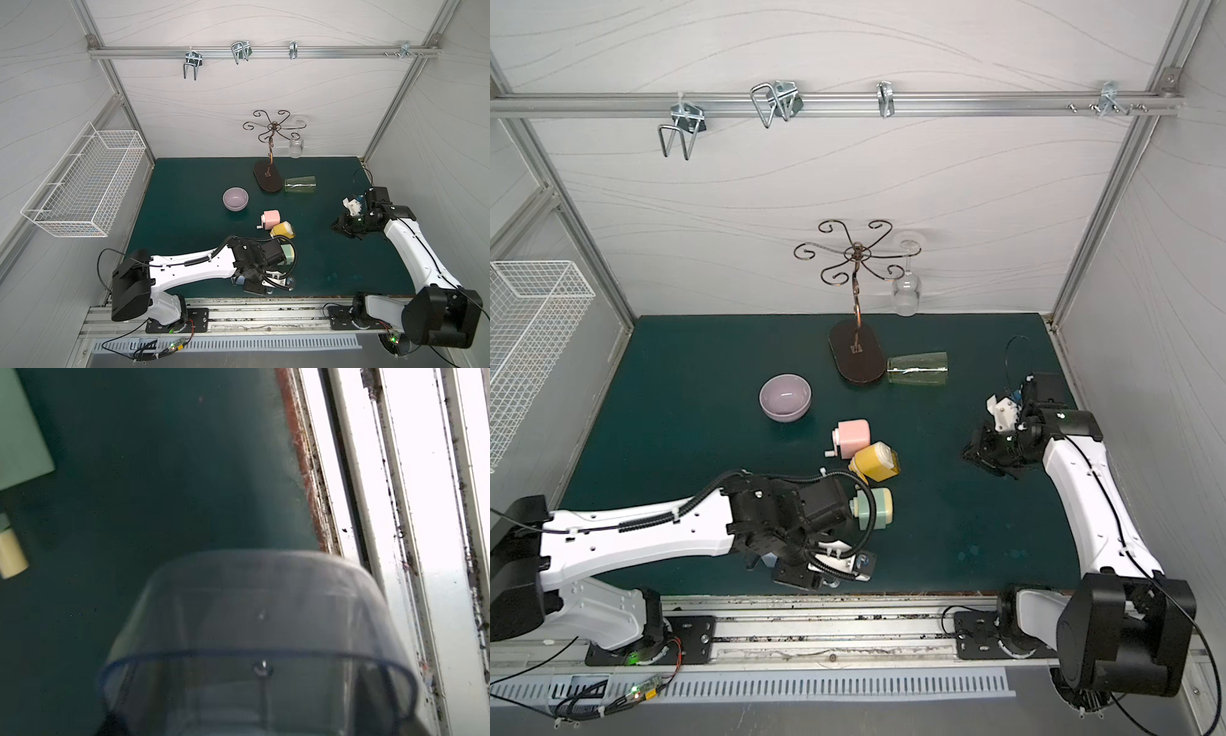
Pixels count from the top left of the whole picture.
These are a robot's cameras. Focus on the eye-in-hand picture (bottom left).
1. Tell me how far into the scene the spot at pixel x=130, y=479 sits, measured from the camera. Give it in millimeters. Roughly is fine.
178 millimetres
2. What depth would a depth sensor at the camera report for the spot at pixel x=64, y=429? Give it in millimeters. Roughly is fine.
173 millimetres
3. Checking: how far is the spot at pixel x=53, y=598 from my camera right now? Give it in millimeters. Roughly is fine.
204 millimetres
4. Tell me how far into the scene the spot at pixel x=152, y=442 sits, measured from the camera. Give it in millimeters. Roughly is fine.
171 millimetres
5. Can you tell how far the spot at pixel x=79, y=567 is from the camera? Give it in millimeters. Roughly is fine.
196 millimetres
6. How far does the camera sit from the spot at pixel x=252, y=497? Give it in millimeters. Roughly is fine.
175 millimetres
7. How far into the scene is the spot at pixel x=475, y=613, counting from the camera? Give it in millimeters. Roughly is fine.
184 millimetres
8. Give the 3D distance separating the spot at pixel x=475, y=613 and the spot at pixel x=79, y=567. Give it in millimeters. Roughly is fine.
195 millimetres
